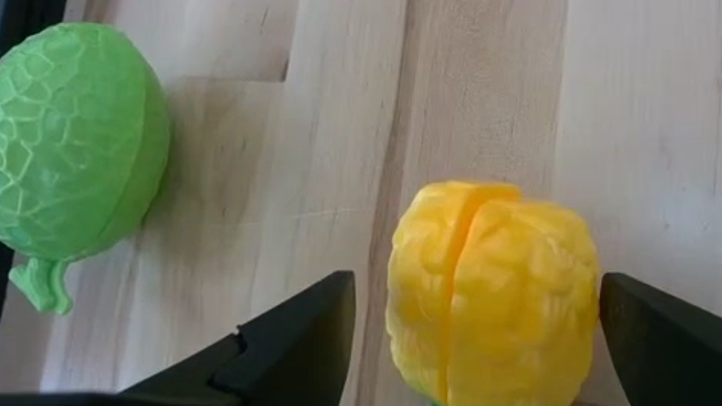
The green stem @ (38, 278) sits 129 millimeters from the gripper's fingertips.
The gripper's vertical error to the green fruit @ (66, 130), expressed in its own frame, is 30 millimeters up.
To point right at the yellow fruit @ (493, 283), I need to shift 2 millimeters right and 7 millimeters up.
For alignment with the green fruit @ (66, 130), the direction of travel is left.
